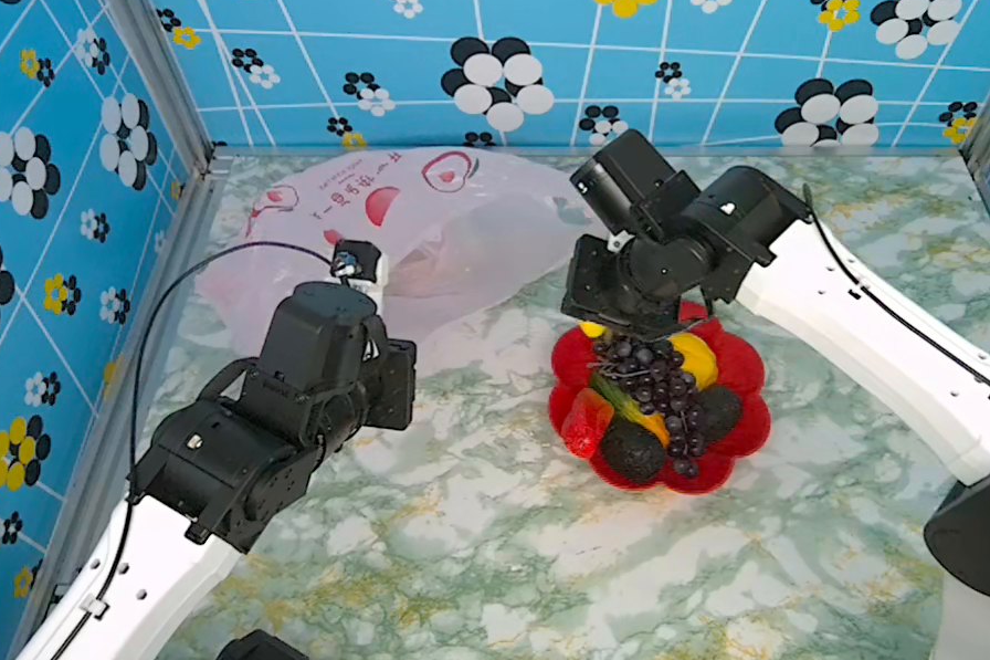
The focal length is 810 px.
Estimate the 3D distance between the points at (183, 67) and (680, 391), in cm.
81.4
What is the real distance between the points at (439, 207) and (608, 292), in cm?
34.3
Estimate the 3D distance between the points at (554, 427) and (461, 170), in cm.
31.5
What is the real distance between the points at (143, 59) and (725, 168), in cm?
83.2
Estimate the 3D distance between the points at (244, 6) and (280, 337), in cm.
69.9
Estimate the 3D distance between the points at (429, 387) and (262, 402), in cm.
46.9
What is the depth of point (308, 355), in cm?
50.8
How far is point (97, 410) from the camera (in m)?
1.01
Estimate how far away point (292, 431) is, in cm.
51.7
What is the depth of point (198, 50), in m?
1.13
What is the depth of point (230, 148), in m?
1.27
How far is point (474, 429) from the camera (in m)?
0.95
